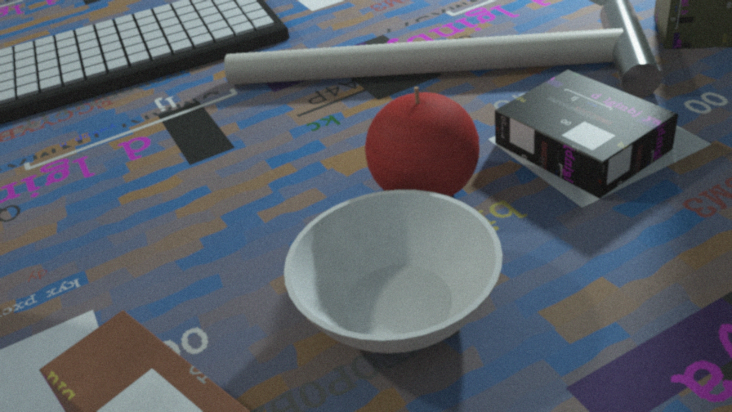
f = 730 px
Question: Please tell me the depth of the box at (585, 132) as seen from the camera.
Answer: 44.5 cm

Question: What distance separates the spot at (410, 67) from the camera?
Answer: 57.1 cm

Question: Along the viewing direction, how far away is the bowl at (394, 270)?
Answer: 40.5 cm

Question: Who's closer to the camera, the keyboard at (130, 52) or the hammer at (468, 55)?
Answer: The hammer

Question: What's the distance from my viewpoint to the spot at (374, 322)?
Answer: 37.7 cm

